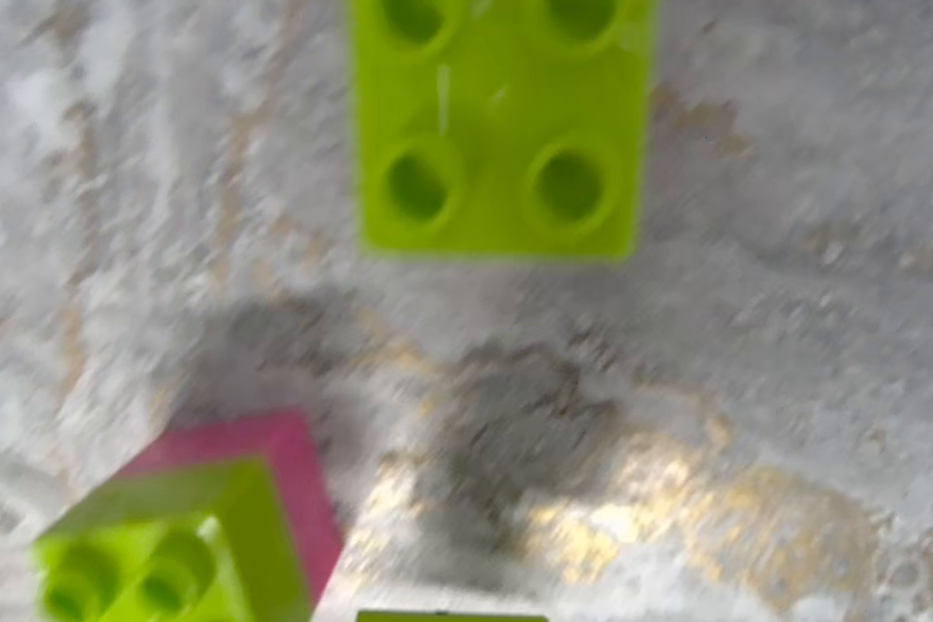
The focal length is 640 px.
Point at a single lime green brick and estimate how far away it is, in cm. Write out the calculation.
Position in the image: (501, 84)
Opposite edges: (351, 85), (649, 85)
Apparent span = 649 − 351 = 298 px
Real span ≈ 3.1 cm
Distance from the camera = focal length × real span ÷ apparent span = 640 × 3.1 ÷ 298 = 6.7 cm
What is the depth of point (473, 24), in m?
0.064
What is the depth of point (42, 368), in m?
0.129
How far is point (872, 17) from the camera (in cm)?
9.4
